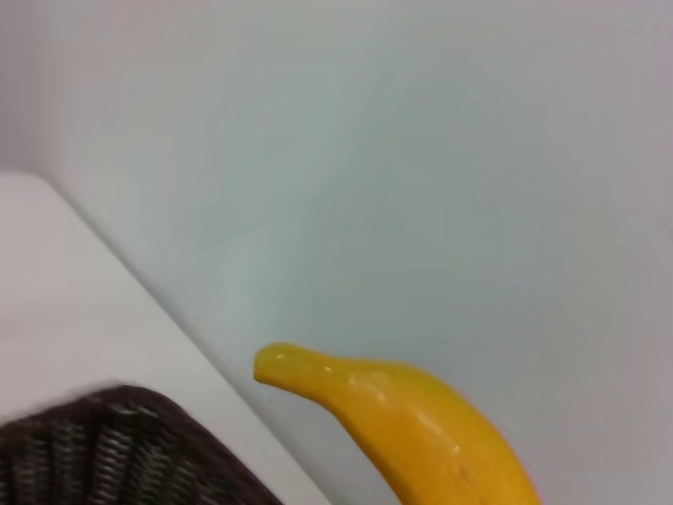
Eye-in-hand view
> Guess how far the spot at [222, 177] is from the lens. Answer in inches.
approximately 21.1 inches
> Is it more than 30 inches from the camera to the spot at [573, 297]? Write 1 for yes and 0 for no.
0
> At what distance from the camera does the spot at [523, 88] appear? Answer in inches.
approximately 14.0 inches
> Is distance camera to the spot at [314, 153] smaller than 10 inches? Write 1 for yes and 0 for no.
0
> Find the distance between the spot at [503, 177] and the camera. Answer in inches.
approximately 14.7 inches
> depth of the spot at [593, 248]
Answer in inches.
approximately 13.8 inches
